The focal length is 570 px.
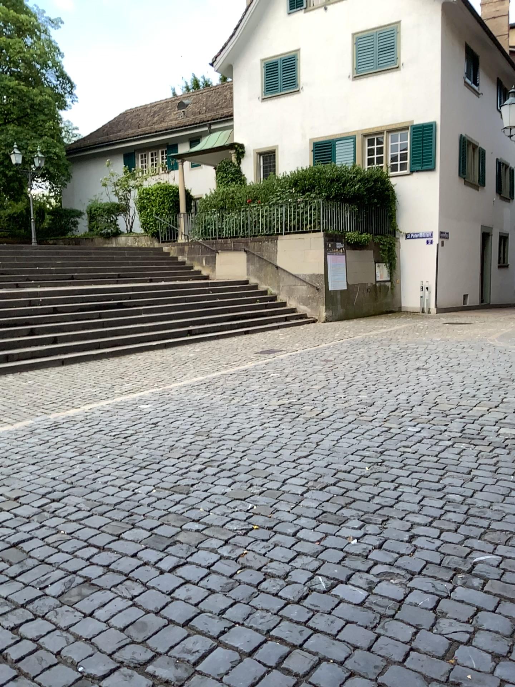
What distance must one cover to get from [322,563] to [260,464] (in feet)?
4.77

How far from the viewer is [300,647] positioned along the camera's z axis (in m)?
2.15

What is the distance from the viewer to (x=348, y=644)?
2.16 meters

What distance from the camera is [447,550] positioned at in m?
2.81

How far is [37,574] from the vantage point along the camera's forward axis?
2.81 metres

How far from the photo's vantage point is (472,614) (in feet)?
7.57

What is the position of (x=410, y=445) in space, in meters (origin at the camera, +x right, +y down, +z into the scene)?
(1.17, 0.80, 4.39)

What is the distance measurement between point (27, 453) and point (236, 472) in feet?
6.26

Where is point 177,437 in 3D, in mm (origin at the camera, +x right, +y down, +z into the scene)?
(-709, 834, 4953)

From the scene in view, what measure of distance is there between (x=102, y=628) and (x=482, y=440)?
125 inches

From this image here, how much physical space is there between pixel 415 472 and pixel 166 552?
179 cm

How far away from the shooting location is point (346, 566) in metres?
2.70

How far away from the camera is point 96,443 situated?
4.93m

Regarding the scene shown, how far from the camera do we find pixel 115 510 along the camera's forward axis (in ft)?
11.5

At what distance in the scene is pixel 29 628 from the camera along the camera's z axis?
7.77 ft

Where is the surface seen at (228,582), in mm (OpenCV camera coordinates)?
(-141, 1108, 2623)
